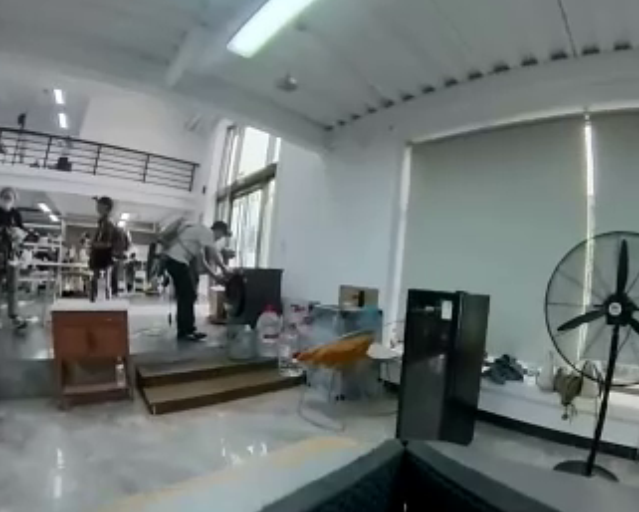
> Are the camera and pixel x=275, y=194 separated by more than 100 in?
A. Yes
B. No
A.
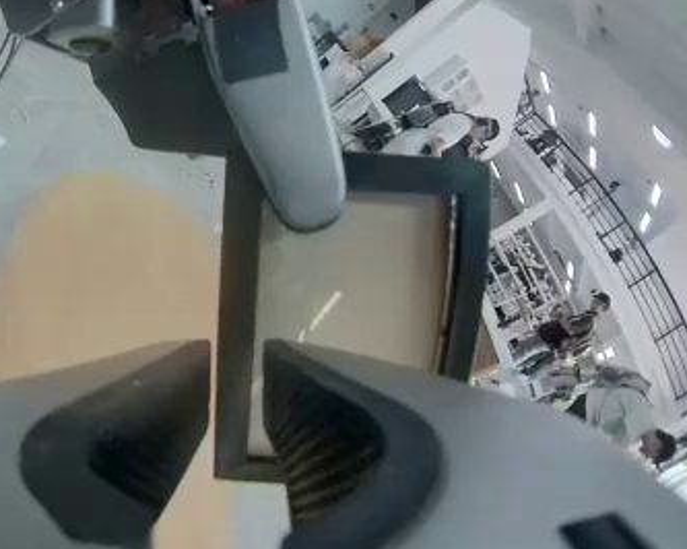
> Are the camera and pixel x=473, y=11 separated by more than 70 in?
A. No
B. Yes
B.
